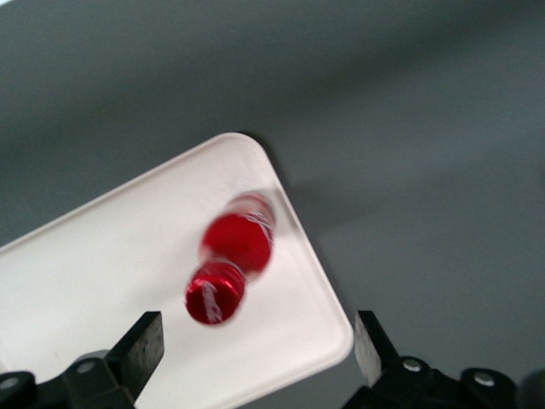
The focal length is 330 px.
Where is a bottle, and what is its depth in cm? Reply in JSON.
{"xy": [235, 246], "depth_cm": 20.6}
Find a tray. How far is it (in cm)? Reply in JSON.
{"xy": [116, 259], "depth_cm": 33.3}
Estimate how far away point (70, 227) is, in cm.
32.7
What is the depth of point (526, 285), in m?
0.347
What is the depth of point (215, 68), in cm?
30.5
